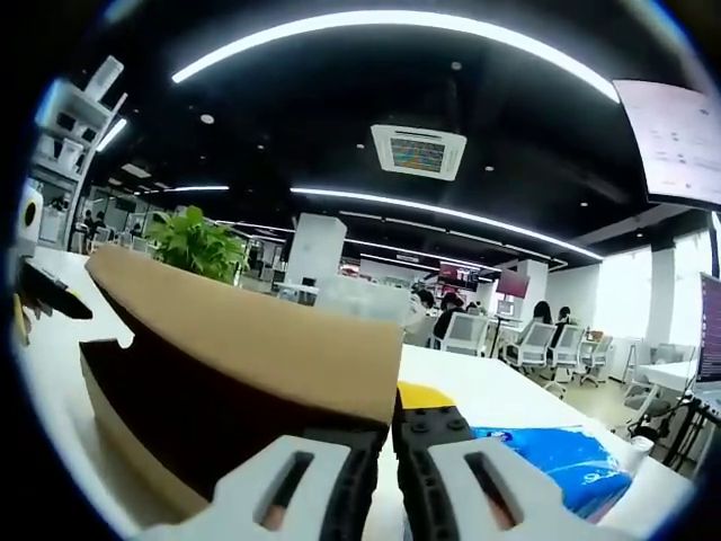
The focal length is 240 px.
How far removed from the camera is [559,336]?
2.32 m

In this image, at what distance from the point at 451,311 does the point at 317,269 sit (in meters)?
3.09

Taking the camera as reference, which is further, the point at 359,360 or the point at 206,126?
the point at 206,126

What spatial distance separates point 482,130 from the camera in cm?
186.5

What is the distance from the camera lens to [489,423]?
0.36 meters

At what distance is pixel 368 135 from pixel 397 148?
0.36 m

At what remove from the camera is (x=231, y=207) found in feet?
14.37

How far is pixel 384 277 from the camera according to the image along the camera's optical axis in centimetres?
440.0

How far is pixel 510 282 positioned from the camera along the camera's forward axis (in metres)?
3.15

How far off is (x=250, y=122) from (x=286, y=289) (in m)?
2.78

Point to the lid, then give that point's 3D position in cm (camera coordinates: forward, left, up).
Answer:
(270, 327), at (8.6, 4.3, -2.1)

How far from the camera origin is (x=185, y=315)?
0.08m

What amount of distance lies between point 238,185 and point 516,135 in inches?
189.16

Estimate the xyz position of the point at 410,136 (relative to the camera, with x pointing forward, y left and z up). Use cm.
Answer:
(208.1, -30.7, 137.9)

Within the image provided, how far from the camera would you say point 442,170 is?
257.0cm

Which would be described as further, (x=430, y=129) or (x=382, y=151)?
(x=382, y=151)

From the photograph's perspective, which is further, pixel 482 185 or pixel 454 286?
pixel 454 286

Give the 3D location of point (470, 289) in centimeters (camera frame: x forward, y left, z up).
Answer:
(334.8, -133.9, -21.5)
